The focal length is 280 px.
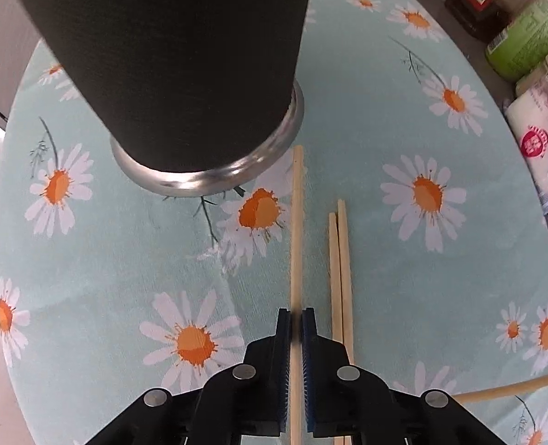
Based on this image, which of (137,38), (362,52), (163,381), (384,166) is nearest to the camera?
(137,38)

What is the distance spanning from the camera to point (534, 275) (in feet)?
0.470

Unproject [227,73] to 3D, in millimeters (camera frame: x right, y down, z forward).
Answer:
(-16, -49, 84)

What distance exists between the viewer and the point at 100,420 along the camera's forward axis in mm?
111

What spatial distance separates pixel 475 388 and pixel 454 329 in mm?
49

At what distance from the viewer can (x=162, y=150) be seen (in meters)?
0.117

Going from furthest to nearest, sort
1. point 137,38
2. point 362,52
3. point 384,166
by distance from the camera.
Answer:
point 362,52 → point 384,166 → point 137,38

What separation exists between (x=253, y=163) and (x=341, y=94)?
0.254ft

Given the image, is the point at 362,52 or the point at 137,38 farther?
the point at 362,52

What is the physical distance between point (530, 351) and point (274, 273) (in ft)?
0.655

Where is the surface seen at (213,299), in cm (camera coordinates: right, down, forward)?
(-3.0, 3.7, 13.3)

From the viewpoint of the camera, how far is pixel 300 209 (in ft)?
0.478

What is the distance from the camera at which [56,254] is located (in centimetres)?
13.4

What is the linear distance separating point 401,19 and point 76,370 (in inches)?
14.57

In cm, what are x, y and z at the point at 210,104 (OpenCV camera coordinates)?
(-2.3, -4.3, 9.6)

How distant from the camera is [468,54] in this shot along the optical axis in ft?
0.656

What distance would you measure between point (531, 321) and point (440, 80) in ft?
0.661

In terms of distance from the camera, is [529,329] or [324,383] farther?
[529,329]

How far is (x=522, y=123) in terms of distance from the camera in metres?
0.159

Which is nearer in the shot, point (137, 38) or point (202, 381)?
point (137, 38)

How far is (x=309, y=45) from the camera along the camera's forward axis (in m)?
0.180

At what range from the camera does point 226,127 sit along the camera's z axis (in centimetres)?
11.4

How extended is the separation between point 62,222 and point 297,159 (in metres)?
0.147
